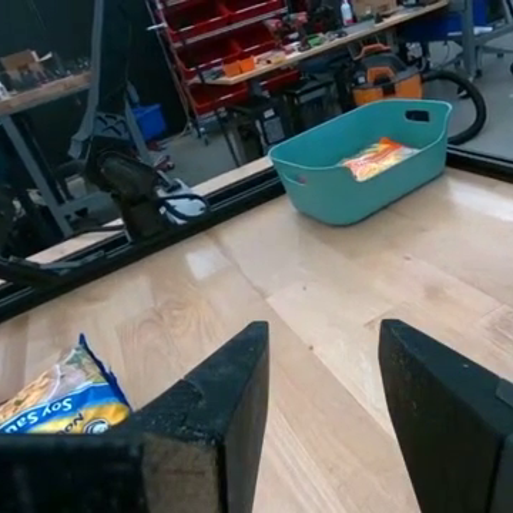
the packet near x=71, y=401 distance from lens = 12.6 inches
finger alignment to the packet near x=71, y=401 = 6.1 inches to the left; 5.9 inches down
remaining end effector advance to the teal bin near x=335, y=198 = 15.4 inches
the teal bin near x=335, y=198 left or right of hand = Right
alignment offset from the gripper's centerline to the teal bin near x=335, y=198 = 2.0 inches to the right; 2.3 inches down
